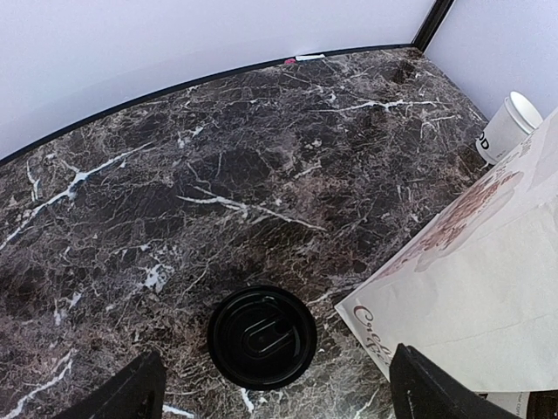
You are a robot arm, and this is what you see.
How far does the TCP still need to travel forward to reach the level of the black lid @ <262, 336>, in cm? Around 11.6 centimetres forward.
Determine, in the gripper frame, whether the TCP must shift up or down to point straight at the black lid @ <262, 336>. It's down in the gripper's frame.
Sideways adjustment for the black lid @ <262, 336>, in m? I'd say 0.011 metres left.
